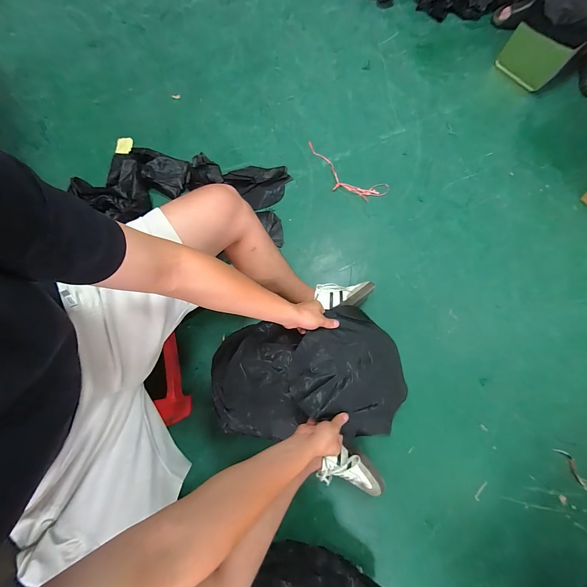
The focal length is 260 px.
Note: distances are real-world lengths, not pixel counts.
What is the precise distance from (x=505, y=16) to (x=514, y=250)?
3.749ft

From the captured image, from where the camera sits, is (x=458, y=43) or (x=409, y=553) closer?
(x=409, y=553)

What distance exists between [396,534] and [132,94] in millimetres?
1822

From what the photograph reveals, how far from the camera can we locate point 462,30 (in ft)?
3.988

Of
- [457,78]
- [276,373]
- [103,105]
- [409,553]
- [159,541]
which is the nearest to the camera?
[159,541]

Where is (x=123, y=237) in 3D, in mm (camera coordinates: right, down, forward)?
(-196, -64, 304)

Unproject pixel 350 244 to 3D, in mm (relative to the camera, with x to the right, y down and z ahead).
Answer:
(209, -178, 967)

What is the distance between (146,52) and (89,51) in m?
0.218

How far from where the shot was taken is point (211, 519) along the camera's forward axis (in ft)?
1.133

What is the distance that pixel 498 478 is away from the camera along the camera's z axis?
31.68 inches

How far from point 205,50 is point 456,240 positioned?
138.4cm

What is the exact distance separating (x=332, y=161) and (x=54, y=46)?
128.7 centimetres

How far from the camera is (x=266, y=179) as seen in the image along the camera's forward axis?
3.230 feet

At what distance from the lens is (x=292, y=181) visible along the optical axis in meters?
1.029

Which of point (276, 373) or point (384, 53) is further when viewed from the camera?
point (384, 53)

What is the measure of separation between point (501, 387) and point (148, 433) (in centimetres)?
100.9

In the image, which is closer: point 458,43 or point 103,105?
point 103,105

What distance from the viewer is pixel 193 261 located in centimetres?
40.0

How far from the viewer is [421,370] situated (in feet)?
2.781

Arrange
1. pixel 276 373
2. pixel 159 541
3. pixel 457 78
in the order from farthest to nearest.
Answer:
pixel 457 78 → pixel 276 373 → pixel 159 541

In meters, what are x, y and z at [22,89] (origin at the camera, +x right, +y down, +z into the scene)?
(-1.121, -0.842, 1.095)

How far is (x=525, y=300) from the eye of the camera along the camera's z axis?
0.932 m

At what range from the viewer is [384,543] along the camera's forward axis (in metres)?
0.765
